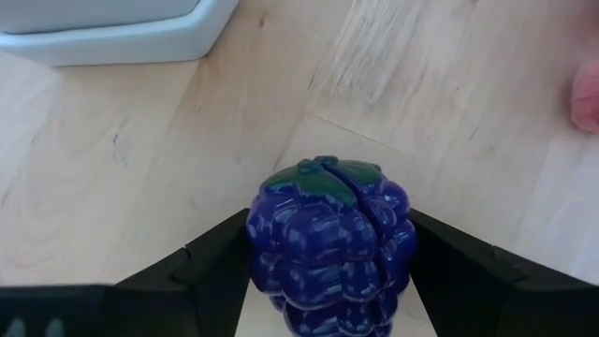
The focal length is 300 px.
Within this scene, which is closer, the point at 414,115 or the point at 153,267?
the point at 153,267

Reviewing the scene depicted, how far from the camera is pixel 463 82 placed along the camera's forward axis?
0.12 metres

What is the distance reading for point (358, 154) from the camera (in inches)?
4.67

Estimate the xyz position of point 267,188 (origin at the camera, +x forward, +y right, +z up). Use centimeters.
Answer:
(8.5, -1.0, -0.5)

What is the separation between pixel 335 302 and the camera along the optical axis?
7.7 centimetres

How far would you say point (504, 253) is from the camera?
0.228ft

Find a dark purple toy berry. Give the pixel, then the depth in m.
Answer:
[329, 248], 0.073 m

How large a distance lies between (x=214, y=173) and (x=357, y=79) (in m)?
0.07

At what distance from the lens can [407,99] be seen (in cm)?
12.0

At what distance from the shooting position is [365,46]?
122 millimetres

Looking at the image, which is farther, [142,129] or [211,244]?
[142,129]

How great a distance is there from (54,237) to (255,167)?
85 mm

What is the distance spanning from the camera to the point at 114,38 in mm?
102

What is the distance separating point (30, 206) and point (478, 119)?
182 mm

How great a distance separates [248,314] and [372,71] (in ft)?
0.35

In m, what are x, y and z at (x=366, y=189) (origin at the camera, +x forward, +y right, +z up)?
(0.081, 0.017, -0.005)

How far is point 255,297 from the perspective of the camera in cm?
11.5

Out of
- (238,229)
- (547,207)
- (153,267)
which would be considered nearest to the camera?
(153,267)
